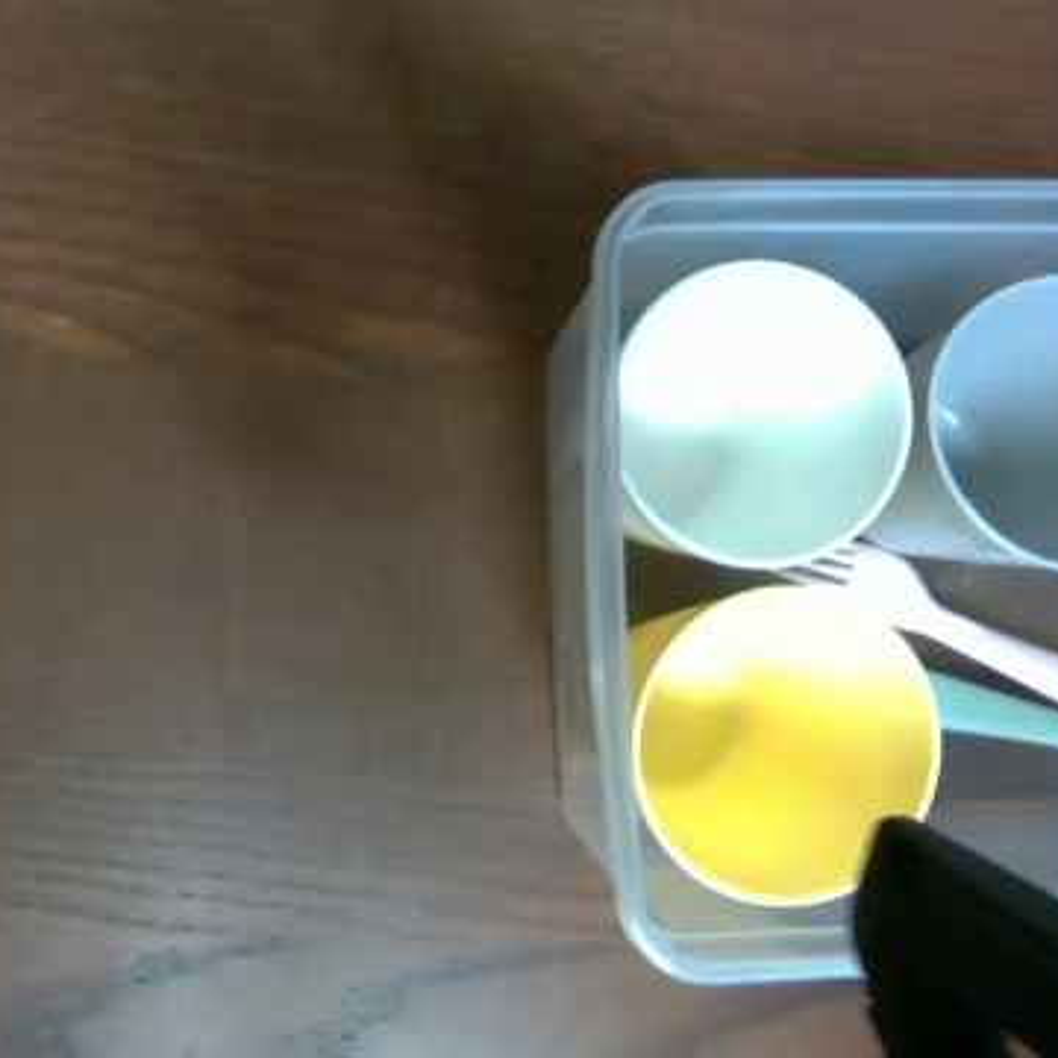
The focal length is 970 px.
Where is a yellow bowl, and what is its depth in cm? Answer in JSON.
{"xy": [789, 733], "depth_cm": 25.9}
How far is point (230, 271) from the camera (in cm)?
31.5
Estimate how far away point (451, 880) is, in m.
0.307
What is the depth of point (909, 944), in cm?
8.6
